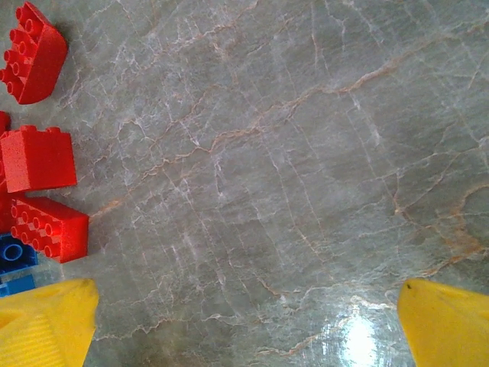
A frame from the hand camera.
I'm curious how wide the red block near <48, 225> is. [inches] 1.4in.
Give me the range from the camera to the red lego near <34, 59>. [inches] 8.0in.
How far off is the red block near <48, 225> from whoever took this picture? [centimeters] 20.2cm.
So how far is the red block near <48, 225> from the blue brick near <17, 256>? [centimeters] 7.8cm.
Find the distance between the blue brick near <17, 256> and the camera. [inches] 9.7in.
